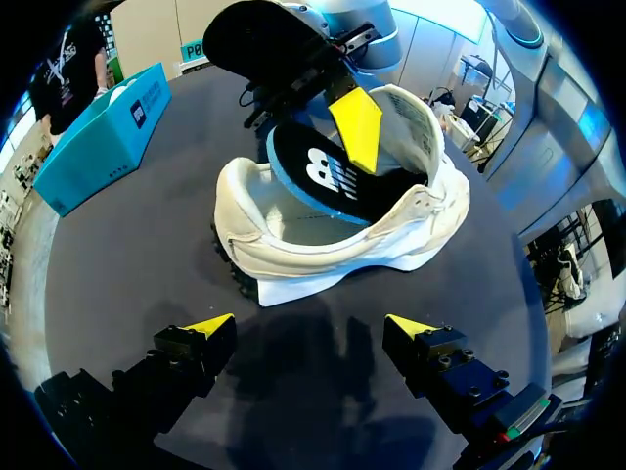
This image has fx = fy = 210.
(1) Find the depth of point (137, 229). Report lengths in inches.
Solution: 8.2 in
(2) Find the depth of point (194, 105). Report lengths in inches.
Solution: 14.3 in
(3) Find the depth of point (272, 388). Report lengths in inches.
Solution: 5.8 in
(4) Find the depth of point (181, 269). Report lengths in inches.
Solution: 7.5 in
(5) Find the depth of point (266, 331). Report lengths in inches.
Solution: 6.8 in
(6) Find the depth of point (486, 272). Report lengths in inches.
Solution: 8.3 in
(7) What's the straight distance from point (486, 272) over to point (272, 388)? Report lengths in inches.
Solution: 11.8 in
